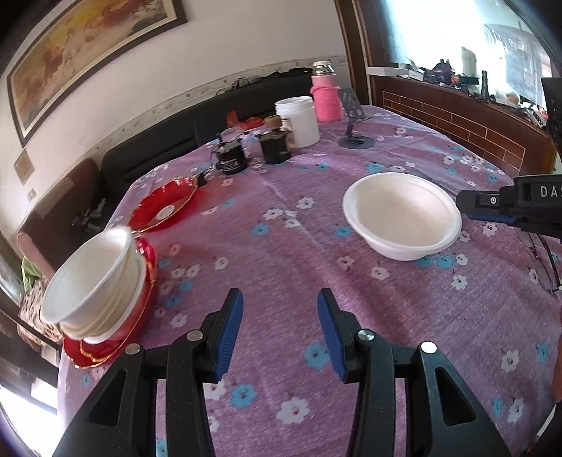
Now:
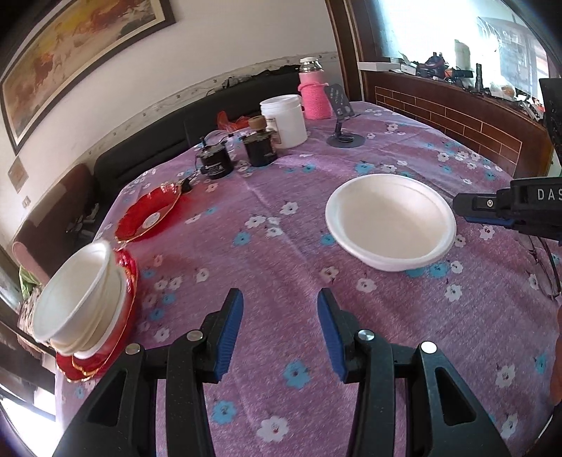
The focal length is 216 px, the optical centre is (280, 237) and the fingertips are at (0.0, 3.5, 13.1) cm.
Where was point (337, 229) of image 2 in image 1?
[354, 220]
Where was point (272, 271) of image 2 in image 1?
[290, 259]
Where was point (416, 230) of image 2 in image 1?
[424, 224]
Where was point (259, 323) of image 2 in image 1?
[279, 307]
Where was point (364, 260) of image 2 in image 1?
[380, 247]
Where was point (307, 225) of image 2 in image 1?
[323, 218]
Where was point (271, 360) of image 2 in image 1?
[292, 342]
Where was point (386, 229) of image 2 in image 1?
[397, 223]
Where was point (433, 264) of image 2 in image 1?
[441, 254]
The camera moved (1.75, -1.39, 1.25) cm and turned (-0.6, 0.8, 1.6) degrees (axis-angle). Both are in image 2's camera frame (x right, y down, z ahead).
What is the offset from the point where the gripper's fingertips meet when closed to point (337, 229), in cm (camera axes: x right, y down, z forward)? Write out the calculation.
In image 1: (354, 220)
Lens distortion: too large to triangulate
Estimated depth ~ 19.0 cm
Right of the camera = (x - centre x) * depth / focal length = (337 - 280) * 19.0 / 216 = 5.0 cm
Down from the camera = (y - centre y) * depth / focal length = (229 - 237) * 19.0 / 216 = -0.7 cm
Offset = (right, down, depth) - fingertips = (5.0, -0.7, 19.0) - (0.0, 3.5, 13.1) = (5.0, -4.2, 5.9) cm
Between the fingers? no
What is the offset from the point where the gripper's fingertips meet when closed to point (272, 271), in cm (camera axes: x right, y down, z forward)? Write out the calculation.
In image 1: (290, 259)
Lens distortion: small
With the camera's turn undone = (290, 259) rotated by (0.6, -0.8, -1.6) degrees = (288, 256)
Disparity in x = 288 - 272 = 16 px
Pixels from centre = 288 - 280 = 8 px
Depth = (focal length * move right - pixels from centre * move ahead) / disparity = (216 * 1.75 - 8 * 1.25) / 16 = (378 - 10) / 16 = 368 / 16 = 23.0 cm
Right of the camera = (x - centre x) * depth / focal length = (272 - 280) * 23.0 / 216 = -0.9 cm
Down from the camera = (y - centre y) * depth / focal length = (271 - 237) * 23.0 / 216 = 3.6 cm
Offset = (right, down, depth) - fingertips = (-0.9, 3.6, 23.0) - (0.0, 3.5, 13.1) = (-0.9, 0.1, 9.9) cm
Between the fingers? no
